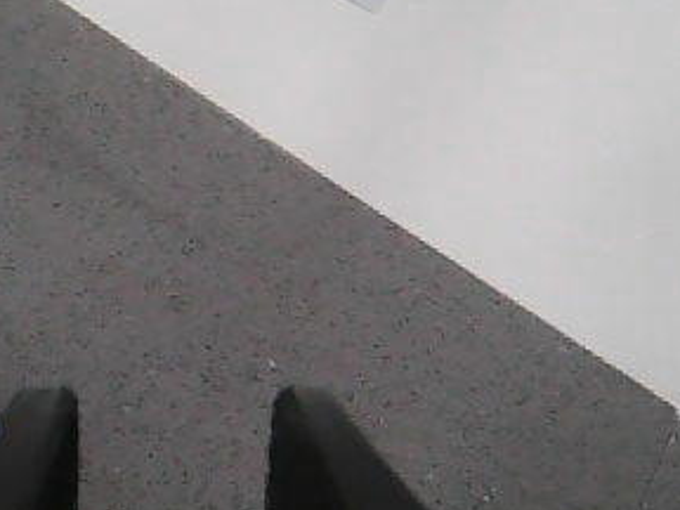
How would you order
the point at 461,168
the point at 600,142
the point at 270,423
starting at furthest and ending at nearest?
the point at 461,168 > the point at 600,142 > the point at 270,423

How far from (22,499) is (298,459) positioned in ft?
0.081

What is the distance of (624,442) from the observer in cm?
62.7

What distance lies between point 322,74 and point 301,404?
55.8 cm

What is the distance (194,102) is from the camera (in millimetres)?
695

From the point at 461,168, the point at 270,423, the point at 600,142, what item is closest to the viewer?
the point at 270,423

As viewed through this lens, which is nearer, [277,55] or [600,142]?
[600,142]

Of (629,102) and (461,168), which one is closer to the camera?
(629,102)

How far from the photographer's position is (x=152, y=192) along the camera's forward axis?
2.068 feet

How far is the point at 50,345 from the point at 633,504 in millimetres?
292

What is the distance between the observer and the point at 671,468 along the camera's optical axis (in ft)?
2.057

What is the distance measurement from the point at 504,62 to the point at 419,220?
115mm

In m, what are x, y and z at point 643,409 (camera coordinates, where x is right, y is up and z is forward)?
(0.157, -0.080, 0.649)

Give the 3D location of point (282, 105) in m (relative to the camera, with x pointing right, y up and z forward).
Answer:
(-0.033, 0.087, 0.682)

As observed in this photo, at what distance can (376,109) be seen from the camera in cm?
65.5

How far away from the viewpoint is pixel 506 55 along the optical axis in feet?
1.977

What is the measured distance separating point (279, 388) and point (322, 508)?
48.1 centimetres

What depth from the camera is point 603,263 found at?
642 mm

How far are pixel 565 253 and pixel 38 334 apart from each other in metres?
0.285

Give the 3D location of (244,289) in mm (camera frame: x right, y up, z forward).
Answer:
(-49, -18, 607)

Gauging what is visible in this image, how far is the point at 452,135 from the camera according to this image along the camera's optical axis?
2.107ft

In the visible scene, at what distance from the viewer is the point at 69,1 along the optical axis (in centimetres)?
71.4

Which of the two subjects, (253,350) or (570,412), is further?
(570,412)
